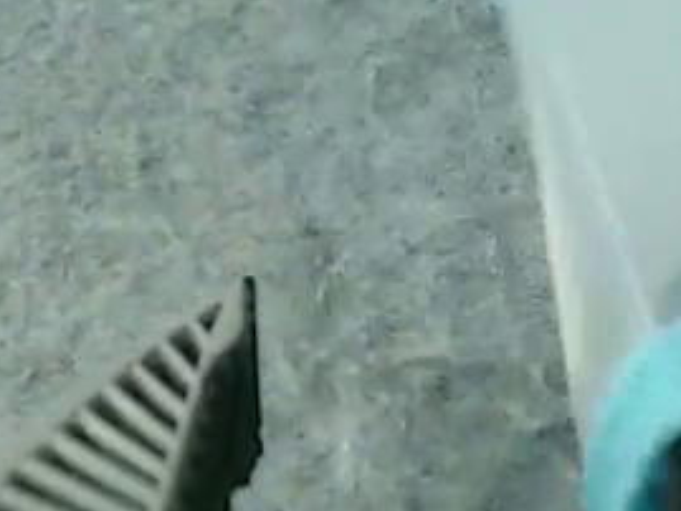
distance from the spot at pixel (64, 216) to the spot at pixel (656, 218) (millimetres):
144
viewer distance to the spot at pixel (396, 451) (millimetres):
219
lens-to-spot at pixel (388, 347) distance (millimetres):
231
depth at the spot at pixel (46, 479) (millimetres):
97
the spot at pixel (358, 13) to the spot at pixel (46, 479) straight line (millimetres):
207
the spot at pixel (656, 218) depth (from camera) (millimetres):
190
